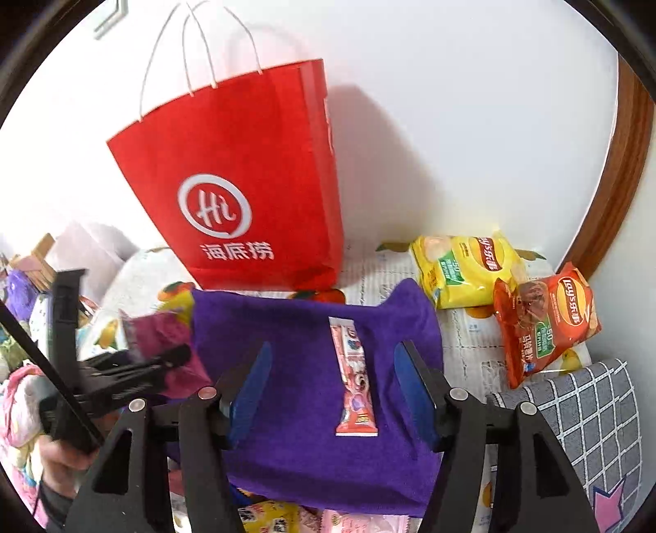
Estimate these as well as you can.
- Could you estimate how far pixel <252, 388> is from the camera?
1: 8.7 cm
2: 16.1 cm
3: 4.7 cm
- 1
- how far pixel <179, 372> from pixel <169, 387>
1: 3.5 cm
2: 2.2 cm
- 2
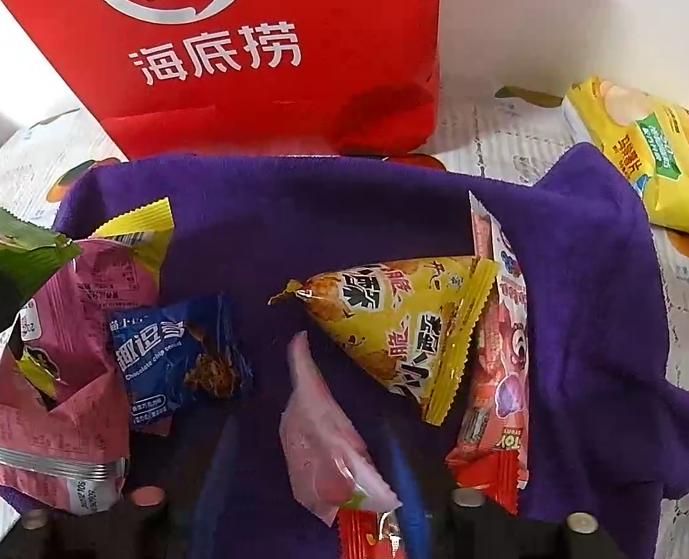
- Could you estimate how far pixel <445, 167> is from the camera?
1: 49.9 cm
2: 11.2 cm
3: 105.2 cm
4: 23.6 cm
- 4
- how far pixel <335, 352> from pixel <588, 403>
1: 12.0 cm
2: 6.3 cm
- 1
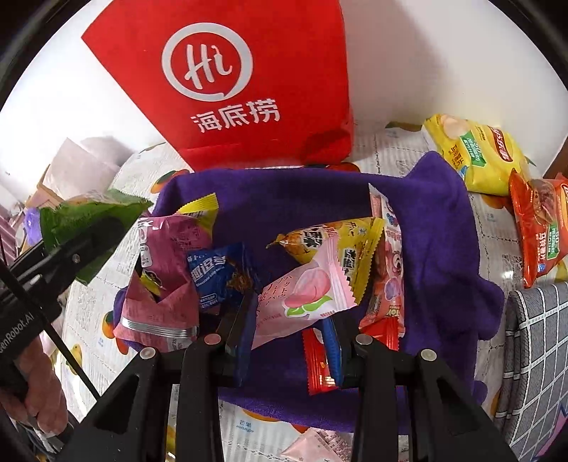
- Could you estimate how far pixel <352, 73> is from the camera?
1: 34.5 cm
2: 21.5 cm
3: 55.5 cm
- 2
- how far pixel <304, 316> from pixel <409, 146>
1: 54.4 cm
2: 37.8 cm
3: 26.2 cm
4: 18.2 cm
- 3
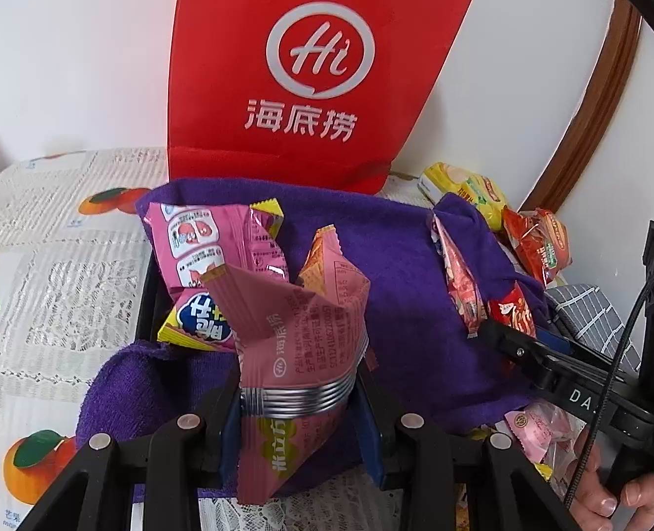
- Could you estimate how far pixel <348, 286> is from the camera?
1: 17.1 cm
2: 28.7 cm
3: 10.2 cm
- 3
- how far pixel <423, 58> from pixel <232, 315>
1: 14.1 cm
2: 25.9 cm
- 2
